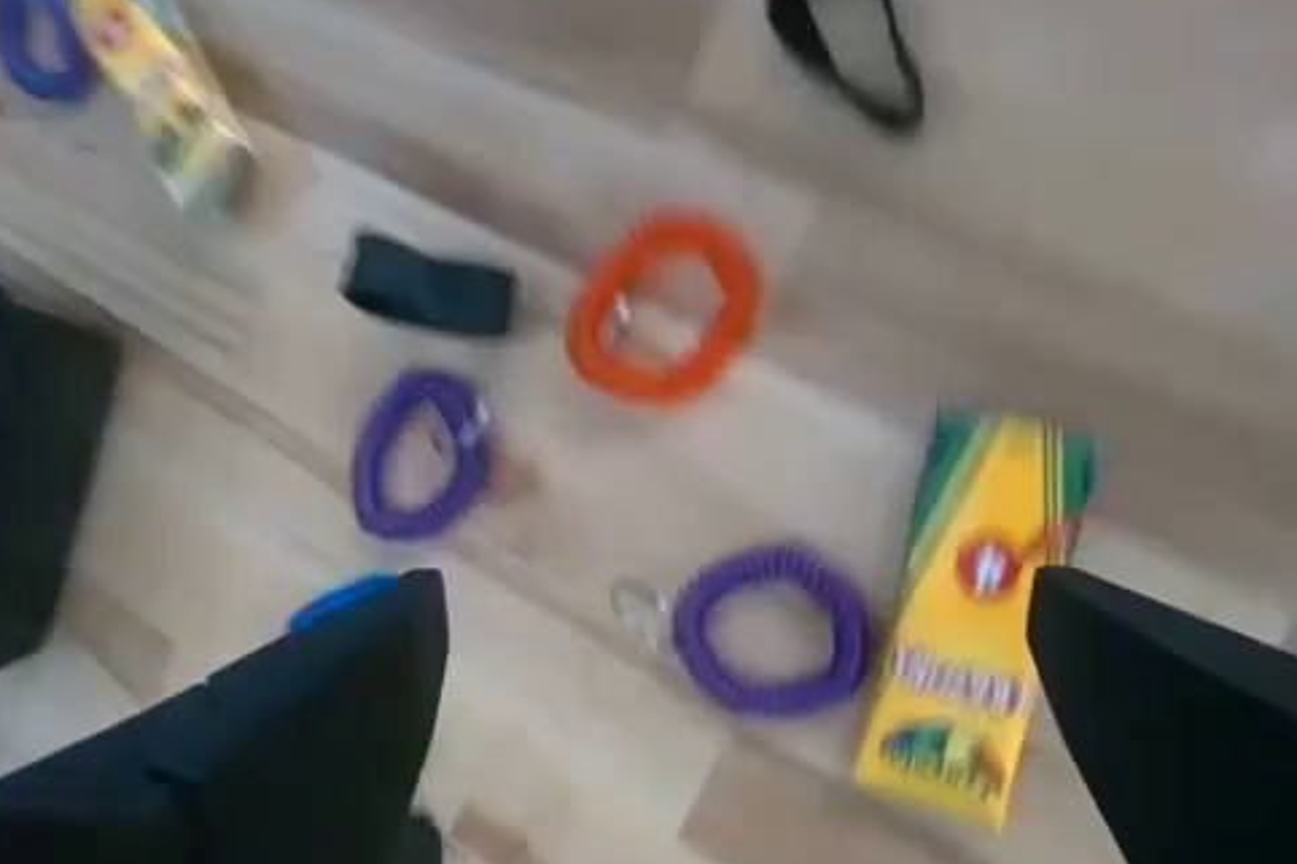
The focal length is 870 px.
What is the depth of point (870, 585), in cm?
22.9
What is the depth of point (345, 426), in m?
0.287
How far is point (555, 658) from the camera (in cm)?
26.2
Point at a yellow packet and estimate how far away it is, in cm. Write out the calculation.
Position in the image: (975, 636)
Edges: (924, 805), (1021, 419)
Apparent size = √((1021 − 924)² + (805 − 419)²) = 398 px
Physical size ≈ 9.6 cm
Distance = focal length × physical size / apparent size = 870 × 9.6 / 398 = 21.0 cm
